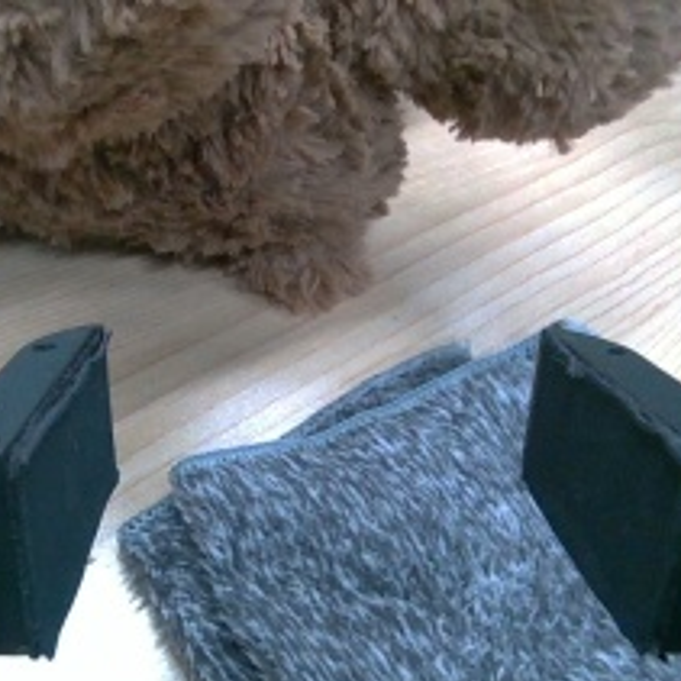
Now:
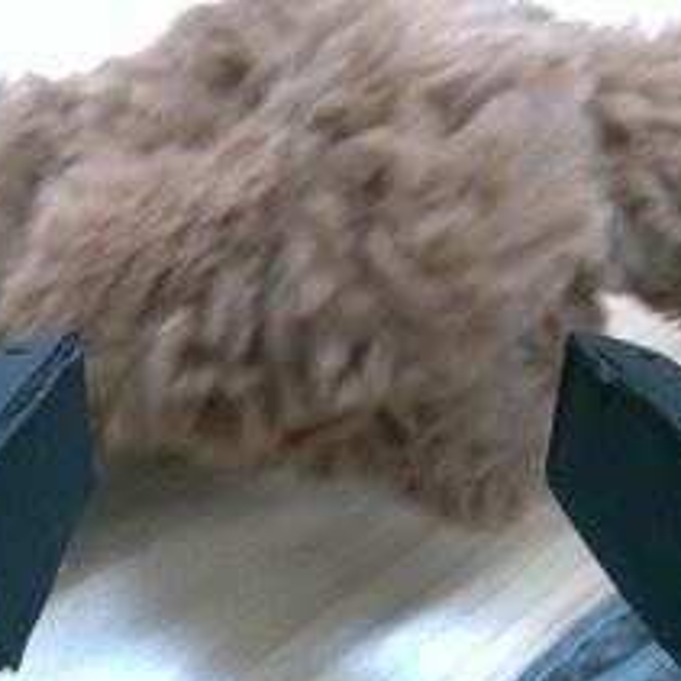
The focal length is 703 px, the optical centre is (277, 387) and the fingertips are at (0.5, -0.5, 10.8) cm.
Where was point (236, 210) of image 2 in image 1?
out of view
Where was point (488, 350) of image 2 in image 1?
[276, 109]
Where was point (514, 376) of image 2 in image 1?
[309, 142]
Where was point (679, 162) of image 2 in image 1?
out of view
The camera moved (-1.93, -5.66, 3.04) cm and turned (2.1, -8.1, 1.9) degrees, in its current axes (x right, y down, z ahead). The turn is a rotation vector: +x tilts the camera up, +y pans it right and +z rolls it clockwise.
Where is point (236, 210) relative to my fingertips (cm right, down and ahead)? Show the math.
Same point in image 1: out of view, so can't triangulate
Estimated depth: about 13.6 cm
Right of the camera = (x - centre x) * depth / focal length = (236 - 277) * 13.6 / 703 = -0.8 cm
Down from the camera = (y - centre y) * depth / focal length = (210 - 387) * 13.6 / 703 = -3.4 cm
Offset = (right, down, depth) - fingertips = (-0.8, -3.4, 13.6) - (0.5, -0.5, 10.8) = (-1.3, -2.9, 2.8) cm
Would closing now pinch that exact spot? no
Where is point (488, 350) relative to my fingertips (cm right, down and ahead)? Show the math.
Same point in image 1: (276, 109)
Lens distortion: small
With the camera's turn undone = (276, 109) rotated by (-2.1, 8.1, -1.9) degrees = (367, 135)
Shift in y = 135 - 350 = -215 px
Pixels from centre = 135 - 387 = -252 px
Depth = (focal length * move down - pixels from centre * move ahead) / shift = (703 * (-5.66) - (-252) * 3.04) / (-215) = (-3978.98 - (-766.08)) / (-215) = -3212.9 / (-215) = 14.9 cm
Right of the camera = (x - centre x) * depth / focal length = (488 - 277) * 14.9 / 703 = 4.5 cm
Down from the camera = (y - centre y) * depth / focal length = (350 - 387) * 14.9 / 703 = -0.8 cm
Offset = (right, down, depth) - fingertips = (4.5, -0.8, 14.9) - (0.5, -0.5, 10.8) = (4.0, -0.3, 4.1) cm
Would closing now pinch that exact spot? no
